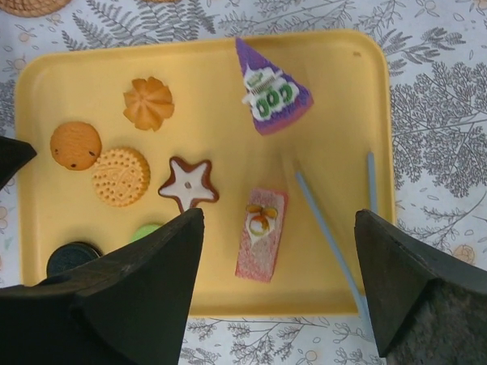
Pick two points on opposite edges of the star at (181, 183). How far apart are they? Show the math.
Physical span ≈ 4.3 cm
Edges: (159, 189), (209, 177)
Apparent span = √((209 − 159)² + (189 − 177)²) = 51 px
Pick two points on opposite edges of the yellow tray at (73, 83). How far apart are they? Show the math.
Physical span ≈ 31.7 cm
Edges: (17, 185), (392, 169)
Apparent span = √((392 − 17)² + (185 − 169)²) = 375 px
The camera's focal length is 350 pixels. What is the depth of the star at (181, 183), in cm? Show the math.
Distance = focal length × physical span ÷ apparent span = 350 × 4.3 ÷ 51 = 29.5 cm
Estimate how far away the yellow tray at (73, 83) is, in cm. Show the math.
Distance = focal length × physical span ÷ apparent span = 350 × 31.7 ÷ 375 = 29.6 cm
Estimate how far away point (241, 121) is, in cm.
28.8
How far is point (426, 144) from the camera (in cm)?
27.7
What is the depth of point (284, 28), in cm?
28.7
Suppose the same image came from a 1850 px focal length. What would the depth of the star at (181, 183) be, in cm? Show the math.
Distance = focal length × physical span ÷ apparent span = 1850 × 4.3 ÷ 51 = 156.0 cm
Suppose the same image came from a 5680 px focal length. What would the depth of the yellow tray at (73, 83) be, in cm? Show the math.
Distance = focal length × physical span ÷ apparent span = 5680 × 31.7 ÷ 375 = 480.1 cm
